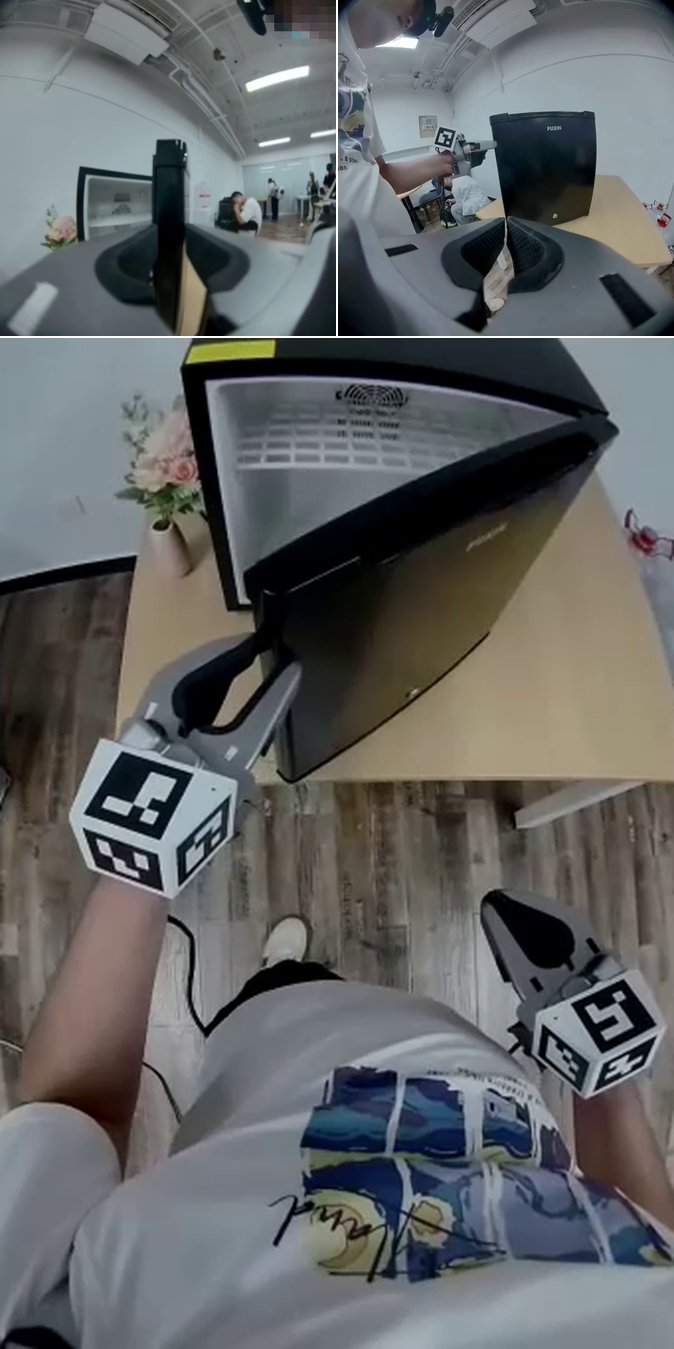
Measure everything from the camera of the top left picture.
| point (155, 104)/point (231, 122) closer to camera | Point (155, 104). |
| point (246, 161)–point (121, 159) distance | 5.70 m. |
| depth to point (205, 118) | 3.01 m. |
